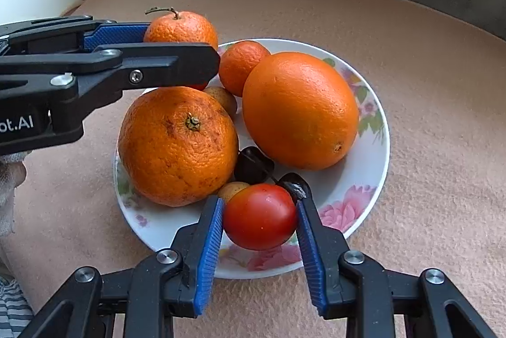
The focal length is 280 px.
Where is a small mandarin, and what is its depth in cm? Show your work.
Pixel: (242, 65)
Edge pixels: (224, 86), (255, 41)
Size in the image = sqrt((255 - 224)^2 + (86 - 41)^2) = 55 px
Physical size: about 3.9 cm
Depth = focal length * physical size / size in the image = 280 * 3.9 / 55 = 19.9 cm
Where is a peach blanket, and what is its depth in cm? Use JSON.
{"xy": [456, 143], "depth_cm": 16.9}
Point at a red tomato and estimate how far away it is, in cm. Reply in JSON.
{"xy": [260, 223], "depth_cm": 10.8}
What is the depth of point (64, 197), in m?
0.191
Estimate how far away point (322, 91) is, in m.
0.135
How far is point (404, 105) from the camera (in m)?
0.195
